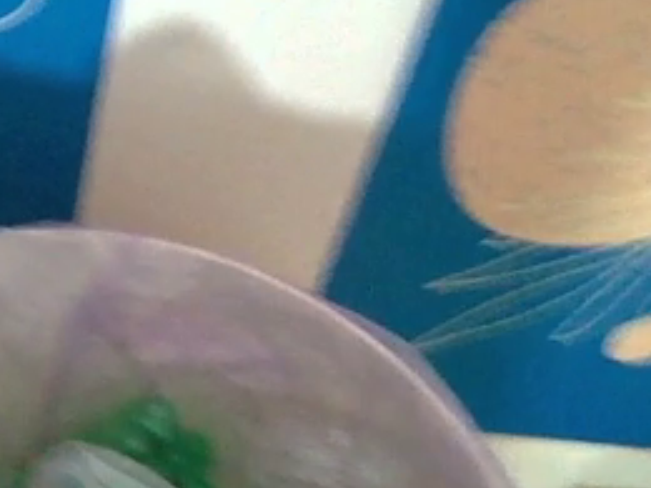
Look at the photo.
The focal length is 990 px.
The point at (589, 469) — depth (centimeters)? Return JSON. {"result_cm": 63.2}
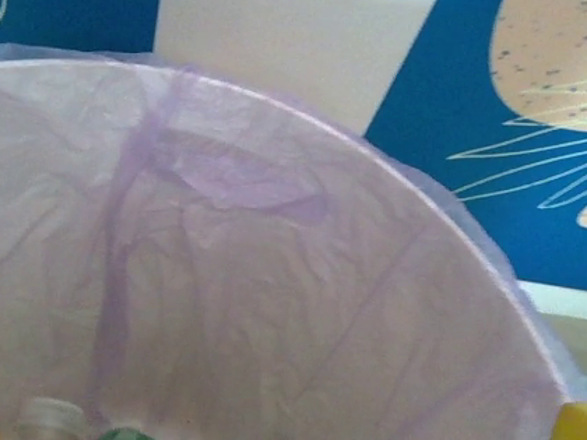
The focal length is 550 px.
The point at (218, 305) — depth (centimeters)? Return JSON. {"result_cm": 29.3}
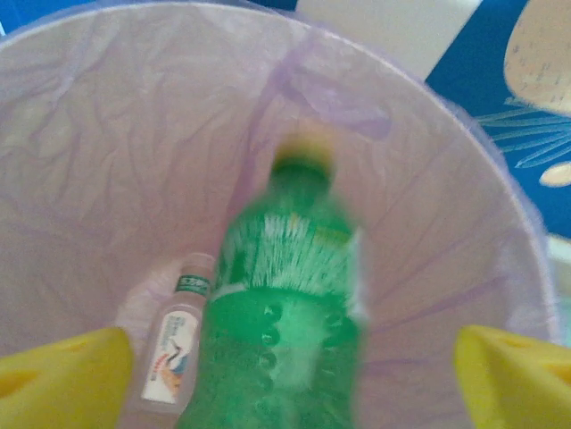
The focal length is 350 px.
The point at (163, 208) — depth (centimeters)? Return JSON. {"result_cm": 31.6}
